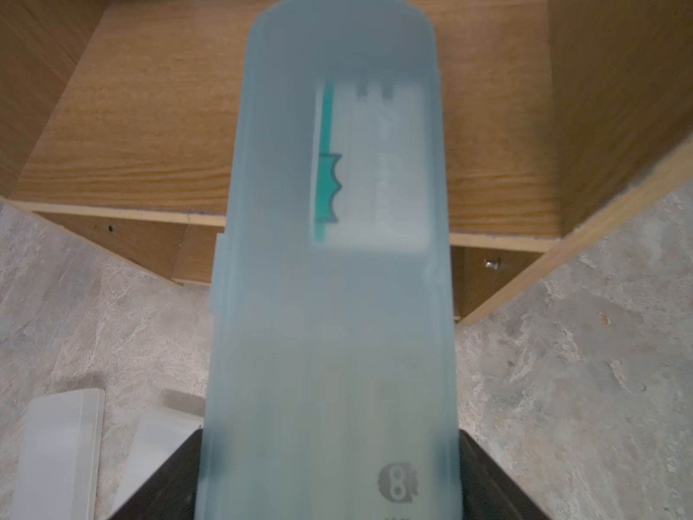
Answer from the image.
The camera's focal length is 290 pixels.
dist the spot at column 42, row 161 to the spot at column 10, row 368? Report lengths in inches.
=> 12.7
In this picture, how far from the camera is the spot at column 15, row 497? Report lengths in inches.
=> 10.6
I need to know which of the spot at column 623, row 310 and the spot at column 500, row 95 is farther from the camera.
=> spot at column 623, row 310
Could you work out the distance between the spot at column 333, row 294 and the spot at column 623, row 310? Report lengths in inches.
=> 12.2
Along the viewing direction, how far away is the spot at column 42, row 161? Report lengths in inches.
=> 7.3
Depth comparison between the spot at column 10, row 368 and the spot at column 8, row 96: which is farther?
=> spot at column 10, row 368
